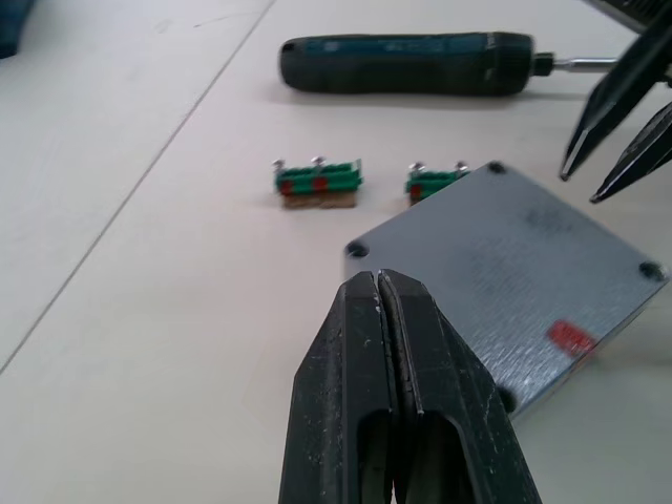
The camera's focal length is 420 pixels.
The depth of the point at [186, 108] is 31.1 cm.
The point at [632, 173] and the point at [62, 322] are 26.1 cm apart.
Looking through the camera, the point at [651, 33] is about 15.0 cm away.
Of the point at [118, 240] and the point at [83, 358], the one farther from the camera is the point at [118, 240].
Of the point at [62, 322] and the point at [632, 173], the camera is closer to the point at [632, 173].
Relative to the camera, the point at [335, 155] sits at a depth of 26.3 cm.
